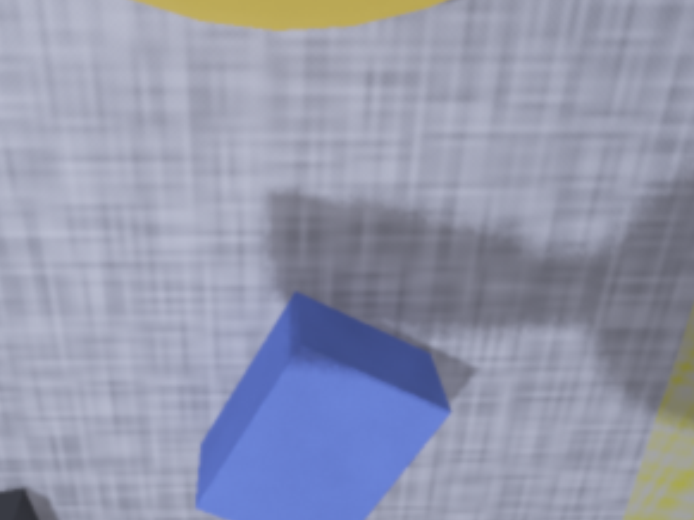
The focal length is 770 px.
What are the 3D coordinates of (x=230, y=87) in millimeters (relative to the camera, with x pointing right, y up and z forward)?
(-28, 41, 189)

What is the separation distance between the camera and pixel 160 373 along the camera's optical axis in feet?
0.730

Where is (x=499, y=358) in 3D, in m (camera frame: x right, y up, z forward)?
(0.045, -0.030, 0.233)

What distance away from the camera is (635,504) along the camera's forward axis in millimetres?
266

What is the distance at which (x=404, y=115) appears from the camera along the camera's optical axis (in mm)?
197

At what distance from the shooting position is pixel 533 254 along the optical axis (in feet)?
0.716

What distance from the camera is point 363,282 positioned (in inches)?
8.52

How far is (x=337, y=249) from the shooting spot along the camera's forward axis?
211 mm

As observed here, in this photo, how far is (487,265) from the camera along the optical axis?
0.716 ft

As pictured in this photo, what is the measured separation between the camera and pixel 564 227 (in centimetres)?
21.6
